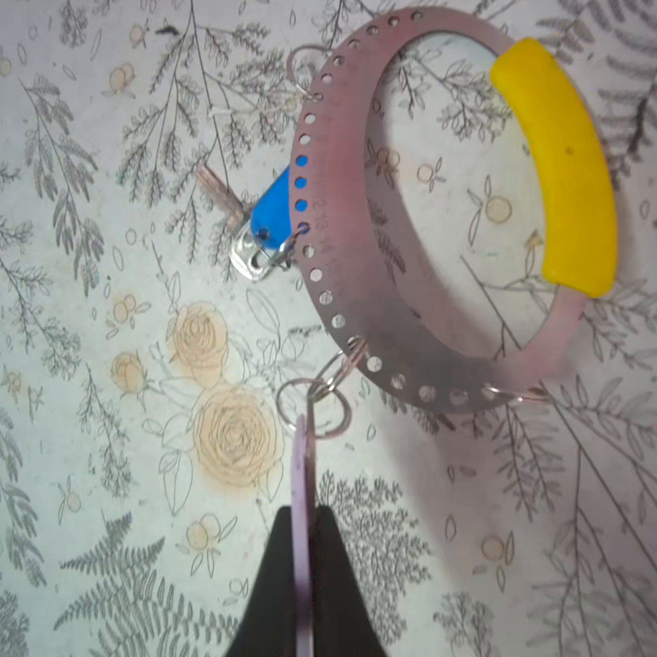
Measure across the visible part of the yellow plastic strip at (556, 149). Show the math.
Real span ≈ 8.3 cm
Edge pixels: (527, 39), (595, 297)
Span in the image = √((595 - 527)² + (297 - 39)²) = 267 px
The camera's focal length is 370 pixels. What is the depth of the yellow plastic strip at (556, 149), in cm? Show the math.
Depth = focal length · real span / span in the image = 370 · 8.3 / 267 = 11.5 cm
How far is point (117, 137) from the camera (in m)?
0.171
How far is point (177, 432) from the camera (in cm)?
16.0
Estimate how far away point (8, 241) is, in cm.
18.9
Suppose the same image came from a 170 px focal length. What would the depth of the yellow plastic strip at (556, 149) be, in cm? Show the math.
Depth = focal length · real span / span in the image = 170 · 8.3 / 267 = 5.3 cm
